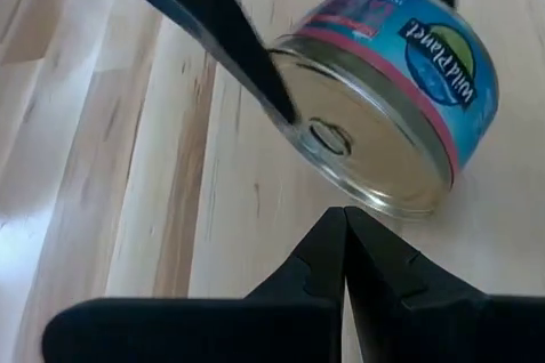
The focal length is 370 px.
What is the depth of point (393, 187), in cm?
13.1
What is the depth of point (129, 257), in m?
0.182
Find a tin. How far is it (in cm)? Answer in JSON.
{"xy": [383, 59], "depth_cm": 10.1}
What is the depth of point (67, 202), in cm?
20.3
